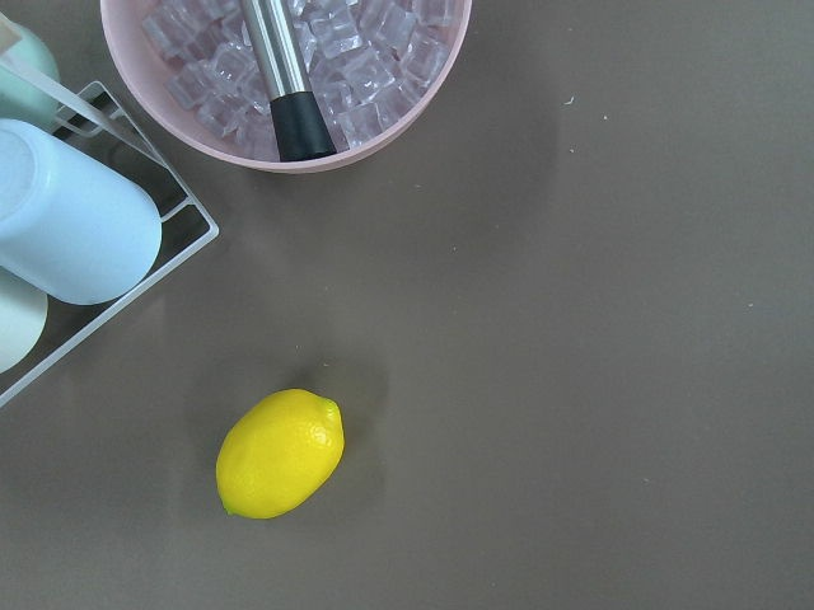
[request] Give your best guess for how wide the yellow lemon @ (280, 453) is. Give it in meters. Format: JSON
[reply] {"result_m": 0.063}
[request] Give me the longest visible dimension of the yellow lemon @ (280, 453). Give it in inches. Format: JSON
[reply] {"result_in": 3.5}
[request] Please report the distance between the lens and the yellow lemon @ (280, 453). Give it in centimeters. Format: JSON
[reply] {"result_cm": 34.2}
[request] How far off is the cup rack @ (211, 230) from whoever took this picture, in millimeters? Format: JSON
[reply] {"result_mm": 392}
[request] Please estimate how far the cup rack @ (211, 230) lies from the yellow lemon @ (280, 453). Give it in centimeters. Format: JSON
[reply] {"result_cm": 15.5}
